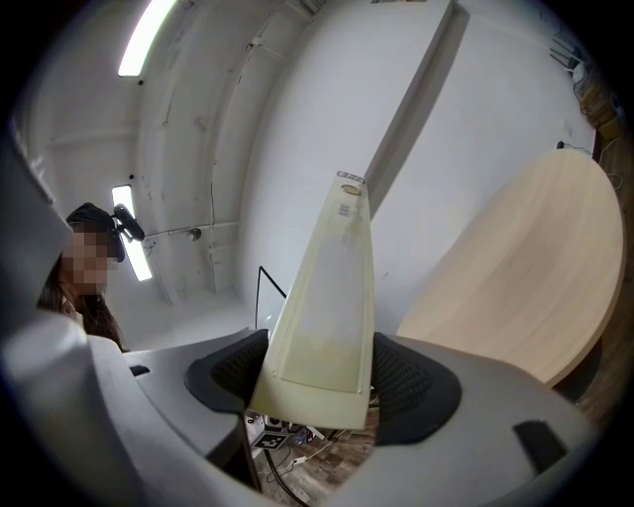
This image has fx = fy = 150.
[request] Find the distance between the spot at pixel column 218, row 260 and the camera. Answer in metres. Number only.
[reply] 2.34
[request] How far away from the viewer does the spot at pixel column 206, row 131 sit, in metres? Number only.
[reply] 1.21
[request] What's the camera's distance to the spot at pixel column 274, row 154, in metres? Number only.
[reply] 1.38
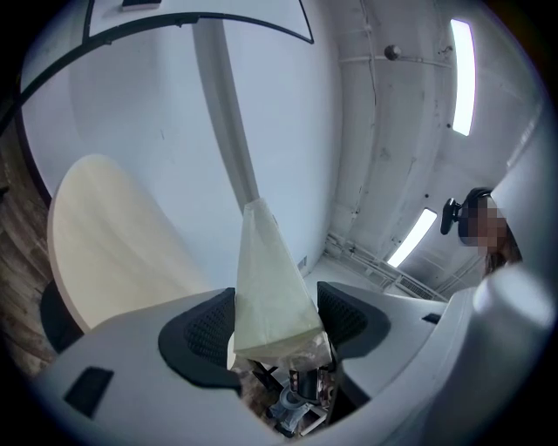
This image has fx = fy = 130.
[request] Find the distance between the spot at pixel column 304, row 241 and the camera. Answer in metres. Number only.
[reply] 2.20
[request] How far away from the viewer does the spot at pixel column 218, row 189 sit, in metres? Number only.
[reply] 1.00
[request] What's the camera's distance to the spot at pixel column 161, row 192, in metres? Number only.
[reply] 0.71
